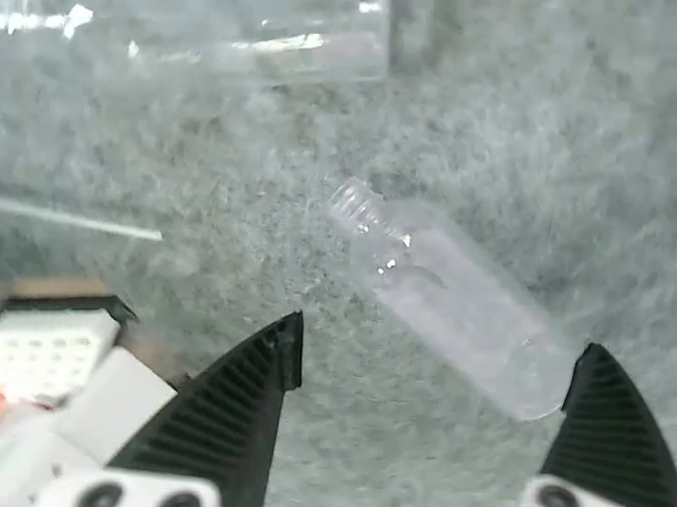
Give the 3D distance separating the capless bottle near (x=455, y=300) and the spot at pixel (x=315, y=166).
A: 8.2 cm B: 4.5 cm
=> A: 8.2 cm
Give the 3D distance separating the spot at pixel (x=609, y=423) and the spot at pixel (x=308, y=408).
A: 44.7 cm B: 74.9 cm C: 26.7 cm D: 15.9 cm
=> D: 15.9 cm
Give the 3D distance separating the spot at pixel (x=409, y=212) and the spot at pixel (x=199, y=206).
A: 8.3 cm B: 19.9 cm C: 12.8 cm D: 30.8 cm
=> A: 8.3 cm
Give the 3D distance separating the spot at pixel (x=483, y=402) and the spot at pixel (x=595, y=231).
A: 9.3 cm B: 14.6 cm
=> A: 9.3 cm
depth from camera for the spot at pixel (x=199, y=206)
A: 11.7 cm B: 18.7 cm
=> B: 18.7 cm
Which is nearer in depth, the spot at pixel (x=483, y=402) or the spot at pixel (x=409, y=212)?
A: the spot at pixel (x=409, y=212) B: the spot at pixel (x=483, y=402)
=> A: the spot at pixel (x=409, y=212)
